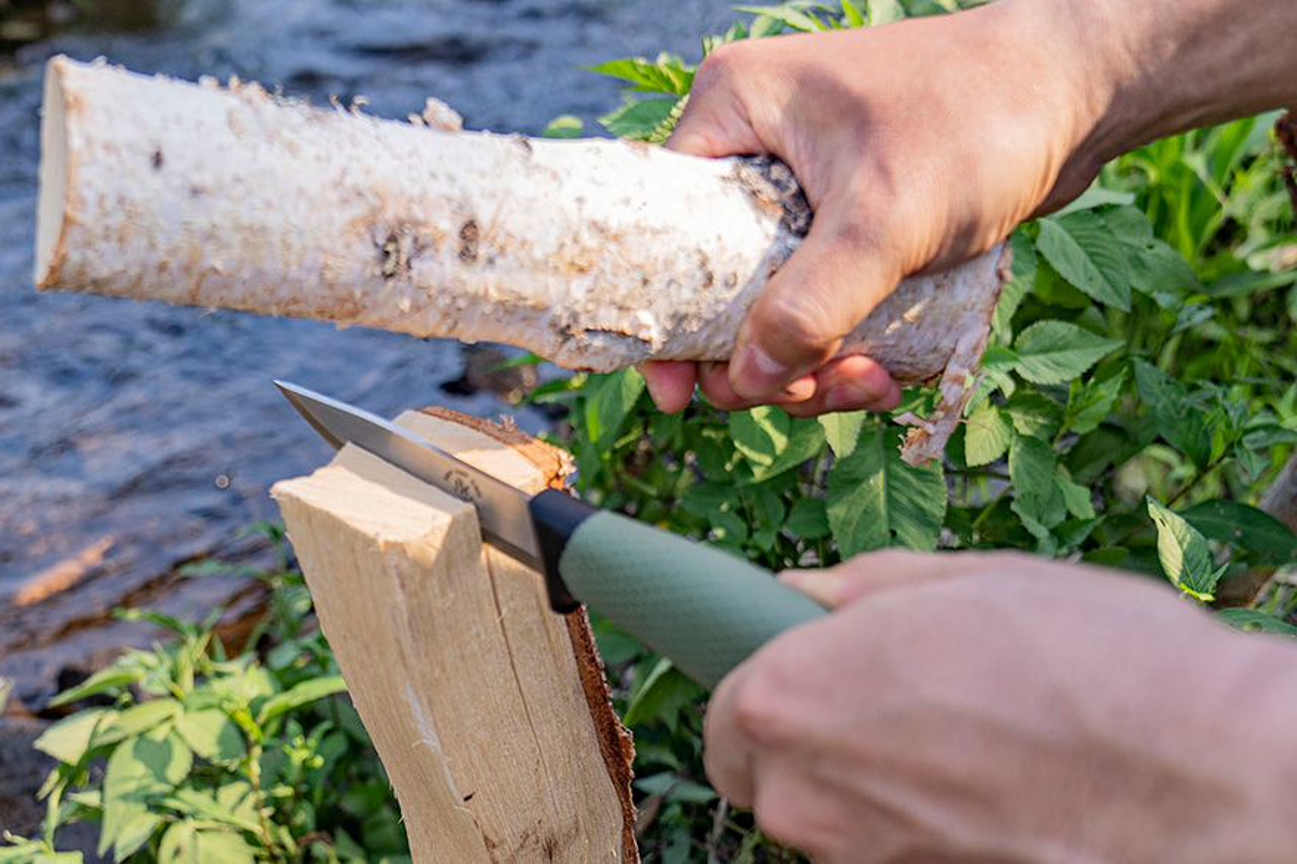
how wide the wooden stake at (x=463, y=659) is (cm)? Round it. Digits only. 8
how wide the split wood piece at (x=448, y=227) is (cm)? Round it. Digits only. 8
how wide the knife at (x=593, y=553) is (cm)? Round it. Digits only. 3
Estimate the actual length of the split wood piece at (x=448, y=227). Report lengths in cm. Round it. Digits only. 33
